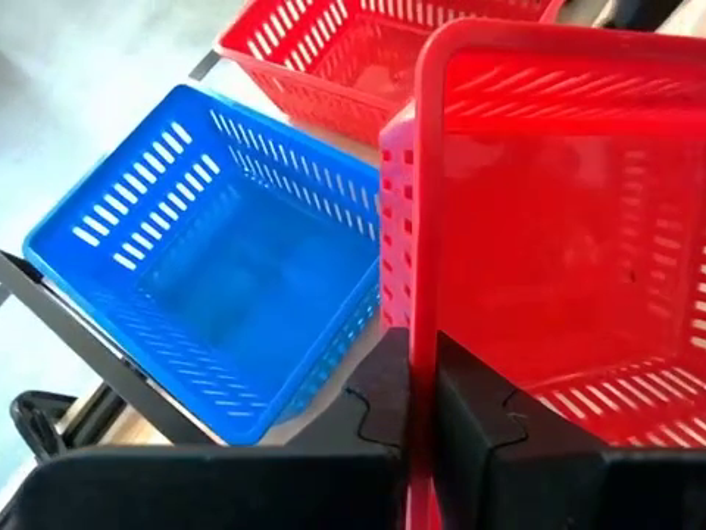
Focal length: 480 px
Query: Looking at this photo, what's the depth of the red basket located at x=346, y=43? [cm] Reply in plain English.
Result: From the lens, the red basket located at x=346, y=43 is about 31.2 cm away.
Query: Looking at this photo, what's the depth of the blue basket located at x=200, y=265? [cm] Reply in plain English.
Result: From the lens, the blue basket located at x=200, y=265 is about 26.3 cm away.
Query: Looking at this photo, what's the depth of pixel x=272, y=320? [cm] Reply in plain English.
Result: From the lens, pixel x=272, y=320 is about 23.9 cm away.
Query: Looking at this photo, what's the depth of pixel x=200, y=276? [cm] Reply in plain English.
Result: From the lens, pixel x=200, y=276 is about 26.0 cm away.
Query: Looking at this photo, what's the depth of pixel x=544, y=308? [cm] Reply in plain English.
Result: From the lens, pixel x=544, y=308 is about 16.6 cm away.
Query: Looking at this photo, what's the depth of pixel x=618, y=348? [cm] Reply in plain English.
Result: From the lens, pixel x=618, y=348 is about 17.4 cm away.
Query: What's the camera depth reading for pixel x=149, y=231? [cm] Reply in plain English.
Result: The z-distance from the camera to pixel x=149, y=231 is 26.7 cm.
